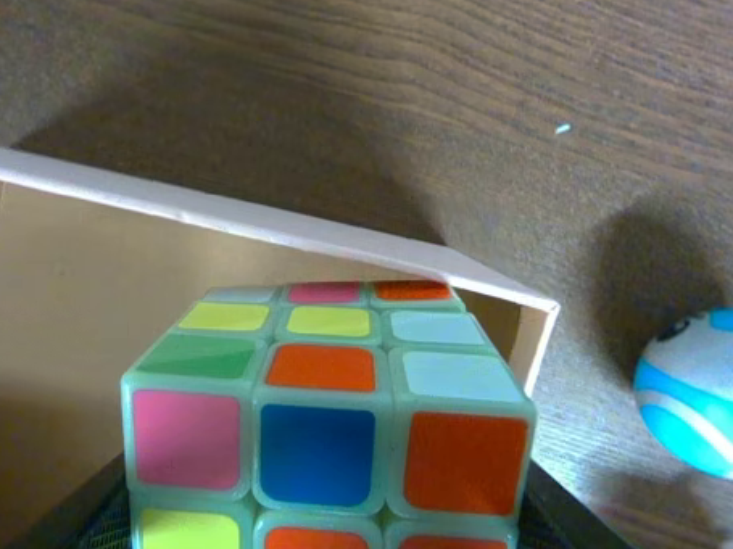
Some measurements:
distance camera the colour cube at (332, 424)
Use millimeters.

68 millimeters

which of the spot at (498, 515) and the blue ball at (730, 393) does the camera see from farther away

the blue ball at (730, 393)

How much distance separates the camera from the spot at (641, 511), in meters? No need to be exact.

0.24 meters

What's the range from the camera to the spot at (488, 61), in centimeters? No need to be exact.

21 centimeters

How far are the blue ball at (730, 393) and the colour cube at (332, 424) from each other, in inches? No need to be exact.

6 inches

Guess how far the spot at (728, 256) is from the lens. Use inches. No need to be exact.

9 inches

